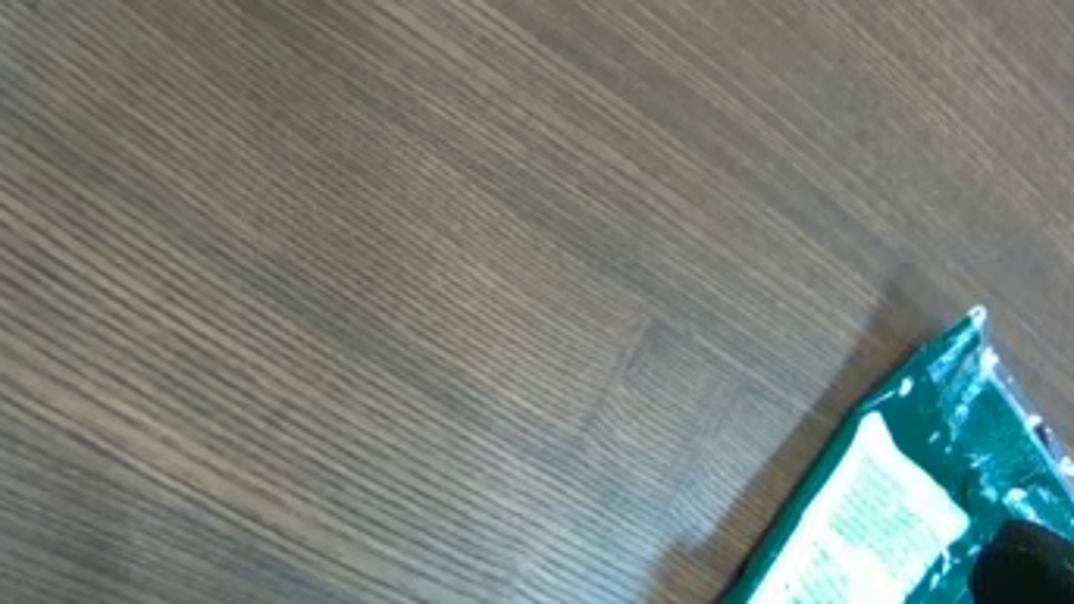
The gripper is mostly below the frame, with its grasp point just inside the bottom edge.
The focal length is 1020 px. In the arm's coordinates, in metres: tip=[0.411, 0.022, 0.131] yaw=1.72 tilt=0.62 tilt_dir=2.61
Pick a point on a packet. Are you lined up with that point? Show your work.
Packet: at (850, 571)
Where the gripper would land, going straight down: (179, 381)
Gap right in the picture ≈ 0.191 m
Gap up in the picture ≈ -0.063 m
Picture right, in the arm's axes = (cos(yaw), sin(yaw)) = (cos(1.72), sin(1.72)) = (-0.149, 0.989)
Picture up, in the arm's axes = (-sin(yaw), cos(yaw)) = (-0.989, -0.149)
Move = gap right · picture right + gap up · picture up = 0.191 · (-0.149, 0.989) + (-0.063) · (-0.989, -0.149) = (0.034, 0.198) m
Goal = tip + move = (0.411, 0.022) + (0.034, 0.198) = (0.445, 0.220) m
Distance to move = √(0.034² + 0.198²) = 0.201 m
Lined up (within 0.02 m)? 0.201 ≥ 0.02, so no
